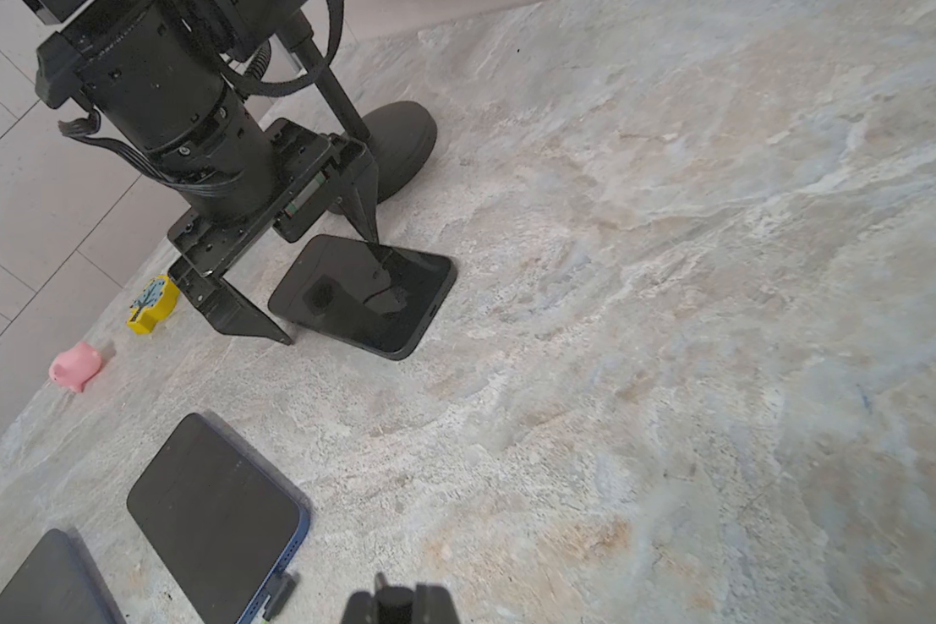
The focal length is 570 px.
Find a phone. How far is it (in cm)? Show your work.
Position in the image: (366, 292)
Edge pixels: (343, 340), (379, 244)
Size in pixels = √((379 - 343)² + (340 - 244)²) = 103 px
Actual size ≈ 7.1 cm
Depth = focal length × actual size / size in pixels = 570 × 7.1 / 103 = 39.3 cm
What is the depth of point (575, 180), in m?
0.35
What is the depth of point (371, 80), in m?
0.60
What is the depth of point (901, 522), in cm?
18.0
